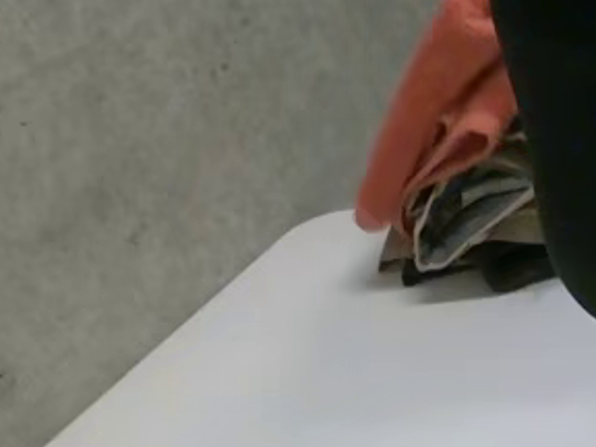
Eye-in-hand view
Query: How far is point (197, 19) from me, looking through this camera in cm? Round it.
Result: About 93 centimeters.
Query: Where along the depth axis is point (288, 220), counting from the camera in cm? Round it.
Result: About 100 centimeters.
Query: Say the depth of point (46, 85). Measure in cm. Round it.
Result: About 77 centimeters.
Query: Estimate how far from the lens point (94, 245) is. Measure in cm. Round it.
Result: About 78 centimeters.
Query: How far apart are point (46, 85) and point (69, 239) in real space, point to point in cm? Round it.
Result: About 15 centimeters.
